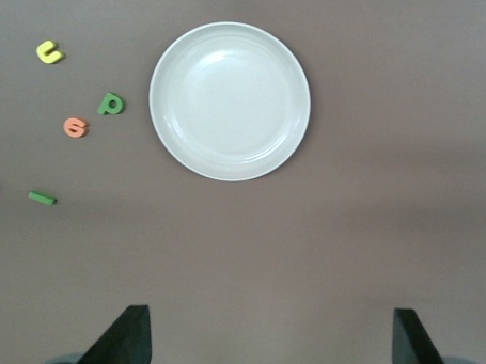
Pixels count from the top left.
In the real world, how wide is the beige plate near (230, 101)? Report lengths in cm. 20.0 cm wide.
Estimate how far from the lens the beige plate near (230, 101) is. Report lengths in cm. The depth is 53.7 cm.
